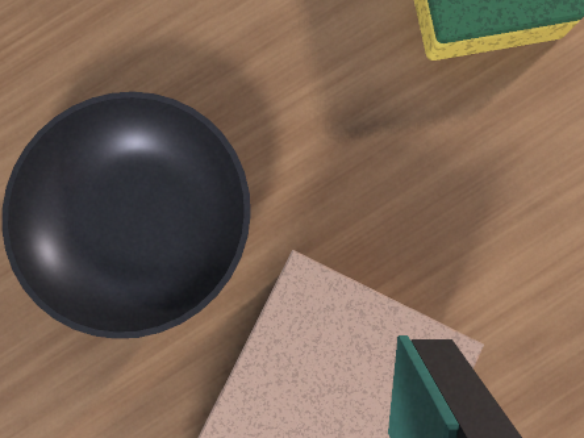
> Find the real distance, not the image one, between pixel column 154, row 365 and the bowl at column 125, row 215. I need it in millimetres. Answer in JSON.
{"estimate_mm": 76}
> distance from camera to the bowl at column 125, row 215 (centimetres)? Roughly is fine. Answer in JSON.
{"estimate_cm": 29}
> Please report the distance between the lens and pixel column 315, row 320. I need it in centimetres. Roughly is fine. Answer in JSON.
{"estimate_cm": 22}
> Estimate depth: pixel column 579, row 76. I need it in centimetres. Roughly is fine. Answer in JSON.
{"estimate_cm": 31}
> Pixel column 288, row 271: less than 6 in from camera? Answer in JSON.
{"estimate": false}
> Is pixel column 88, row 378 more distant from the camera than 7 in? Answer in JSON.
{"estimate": true}
